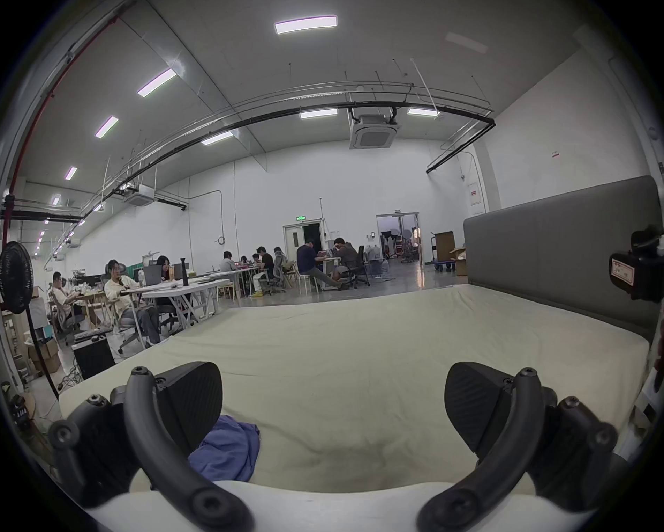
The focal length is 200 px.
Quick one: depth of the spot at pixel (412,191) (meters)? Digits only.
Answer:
6.923
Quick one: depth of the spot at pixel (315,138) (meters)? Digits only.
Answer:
6.495
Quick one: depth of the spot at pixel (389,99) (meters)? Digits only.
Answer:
4.117
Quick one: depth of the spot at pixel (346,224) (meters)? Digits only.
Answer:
7.088
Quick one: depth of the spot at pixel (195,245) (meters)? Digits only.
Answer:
7.177
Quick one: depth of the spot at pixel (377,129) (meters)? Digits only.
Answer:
3.381
